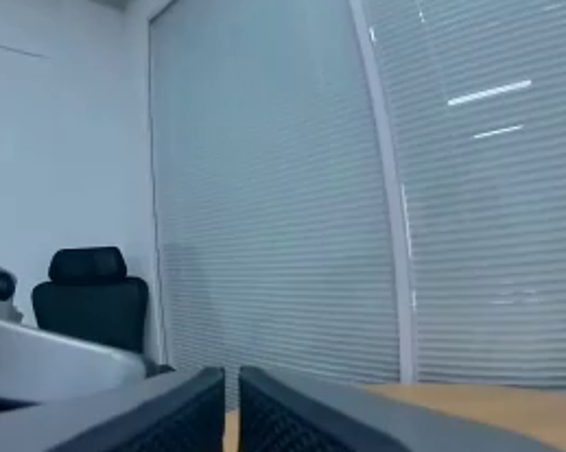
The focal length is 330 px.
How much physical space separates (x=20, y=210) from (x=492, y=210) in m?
1.71

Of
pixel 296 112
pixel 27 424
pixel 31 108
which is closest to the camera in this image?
pixel 27 424

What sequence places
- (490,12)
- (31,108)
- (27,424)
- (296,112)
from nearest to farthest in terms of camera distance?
(27,424), (490,12), (296,112), (31,108)

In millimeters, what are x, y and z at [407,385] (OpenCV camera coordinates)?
(322, 403, 796)

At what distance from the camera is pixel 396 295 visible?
2.842 ft

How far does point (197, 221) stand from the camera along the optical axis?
1305mm

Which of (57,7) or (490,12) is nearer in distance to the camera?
(490,12)

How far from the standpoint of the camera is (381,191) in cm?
88.7

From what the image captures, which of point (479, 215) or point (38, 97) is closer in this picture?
point (479, 215)

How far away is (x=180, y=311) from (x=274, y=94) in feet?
3.21

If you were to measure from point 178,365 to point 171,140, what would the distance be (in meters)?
1.03

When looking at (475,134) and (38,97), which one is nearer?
(475,134)

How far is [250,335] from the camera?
1.16 metres

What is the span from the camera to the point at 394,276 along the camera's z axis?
870 mm

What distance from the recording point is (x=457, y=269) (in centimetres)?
78.4

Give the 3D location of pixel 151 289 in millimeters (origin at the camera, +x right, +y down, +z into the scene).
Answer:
(-612, 308, 1470)

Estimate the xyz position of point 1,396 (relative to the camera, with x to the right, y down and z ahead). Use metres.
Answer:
(-0.098, 0.064, 0.086)

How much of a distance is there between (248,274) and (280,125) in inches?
20.67

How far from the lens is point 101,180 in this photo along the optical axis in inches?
58.53

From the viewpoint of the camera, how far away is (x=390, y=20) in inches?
32.88

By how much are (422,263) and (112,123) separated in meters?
1.58

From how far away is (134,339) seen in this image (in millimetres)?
1334

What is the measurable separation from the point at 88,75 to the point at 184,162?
808 mm
